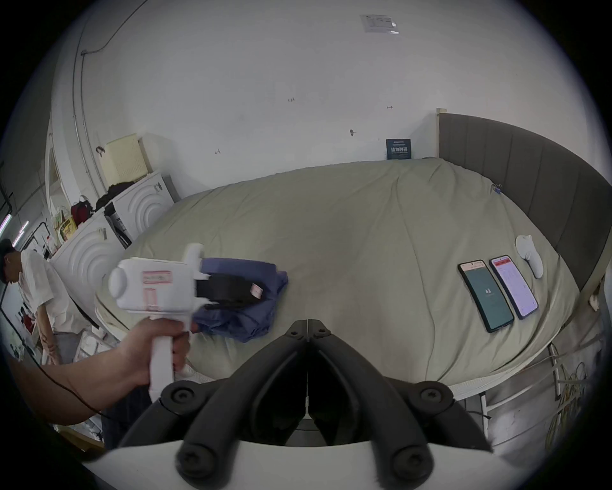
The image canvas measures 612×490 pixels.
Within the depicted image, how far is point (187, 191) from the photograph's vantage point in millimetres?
1401

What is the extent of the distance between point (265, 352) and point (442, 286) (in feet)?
1.114

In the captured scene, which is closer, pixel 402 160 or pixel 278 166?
pixel 402 160

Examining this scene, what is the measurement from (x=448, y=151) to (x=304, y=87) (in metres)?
0.930

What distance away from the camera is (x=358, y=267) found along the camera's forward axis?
359 millimetres

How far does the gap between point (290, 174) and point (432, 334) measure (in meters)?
1.014

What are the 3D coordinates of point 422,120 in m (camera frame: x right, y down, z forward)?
(0.746, -0.805, 0.820)

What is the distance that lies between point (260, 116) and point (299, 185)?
0.650 m

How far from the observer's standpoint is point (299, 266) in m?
0.394

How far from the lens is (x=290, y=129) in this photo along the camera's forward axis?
1012 millimetres

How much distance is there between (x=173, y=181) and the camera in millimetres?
1351

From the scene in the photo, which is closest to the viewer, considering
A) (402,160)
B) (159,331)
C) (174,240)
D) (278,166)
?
(159,331)

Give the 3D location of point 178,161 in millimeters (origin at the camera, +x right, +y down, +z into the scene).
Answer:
(-1125, -737, 1220)

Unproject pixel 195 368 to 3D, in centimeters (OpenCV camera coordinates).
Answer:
(-20.2, 22.5, 24.0)

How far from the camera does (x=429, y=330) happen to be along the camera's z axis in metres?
0.222

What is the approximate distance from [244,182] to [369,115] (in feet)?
3.023

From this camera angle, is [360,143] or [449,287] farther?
[360,143]

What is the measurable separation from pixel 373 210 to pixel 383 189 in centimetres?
15.2

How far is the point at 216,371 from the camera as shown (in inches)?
9.21

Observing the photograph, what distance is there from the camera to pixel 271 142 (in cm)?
108.1

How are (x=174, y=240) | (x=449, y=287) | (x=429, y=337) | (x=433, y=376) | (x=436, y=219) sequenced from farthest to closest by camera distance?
(x=174, y=240)
(x=436, y=219)
(x=449, y=287)
(x=429, y=337)
(x=433, y=376)

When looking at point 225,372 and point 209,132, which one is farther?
point 209,132

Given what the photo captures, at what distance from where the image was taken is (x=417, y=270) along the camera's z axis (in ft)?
1.035
